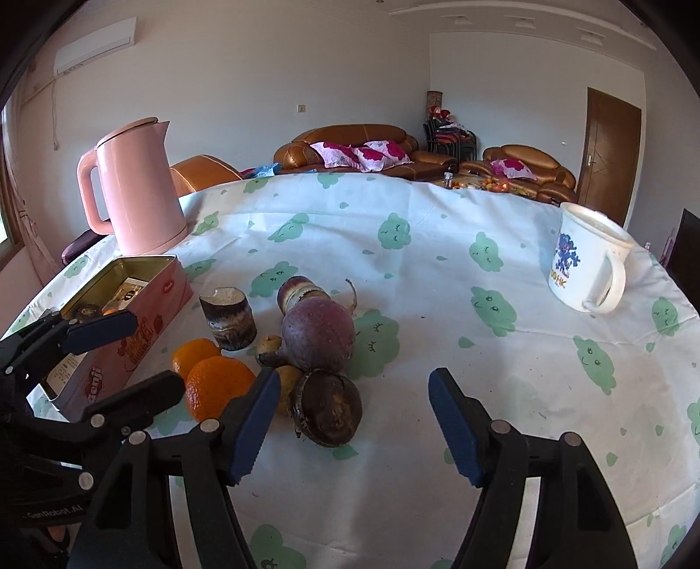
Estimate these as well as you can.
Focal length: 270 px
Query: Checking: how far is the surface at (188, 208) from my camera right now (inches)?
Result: 17.2 in
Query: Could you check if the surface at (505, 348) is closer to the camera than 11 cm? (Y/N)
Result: N
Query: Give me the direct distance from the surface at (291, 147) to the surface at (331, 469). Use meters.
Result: 2.694 m
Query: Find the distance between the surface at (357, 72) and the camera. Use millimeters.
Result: 2443 mm
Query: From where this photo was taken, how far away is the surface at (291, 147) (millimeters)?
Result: 2232 mm
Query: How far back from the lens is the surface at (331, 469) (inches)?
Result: 4.9 in
